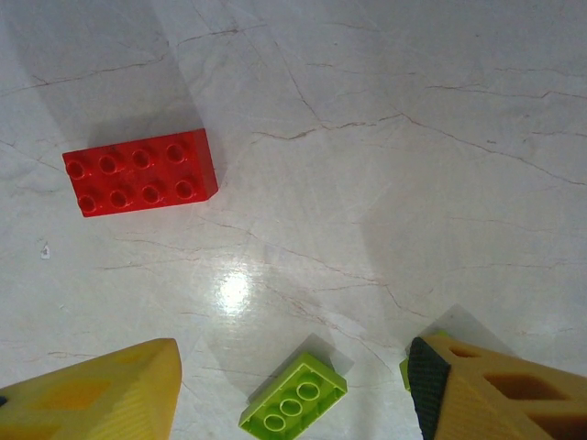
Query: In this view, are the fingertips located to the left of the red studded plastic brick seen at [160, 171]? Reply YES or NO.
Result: NO.
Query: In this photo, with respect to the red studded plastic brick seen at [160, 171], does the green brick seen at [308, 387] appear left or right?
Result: Right.
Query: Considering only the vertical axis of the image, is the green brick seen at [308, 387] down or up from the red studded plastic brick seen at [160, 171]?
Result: Down.
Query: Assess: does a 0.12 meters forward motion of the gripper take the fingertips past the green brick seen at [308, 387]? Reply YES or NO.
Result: YES.
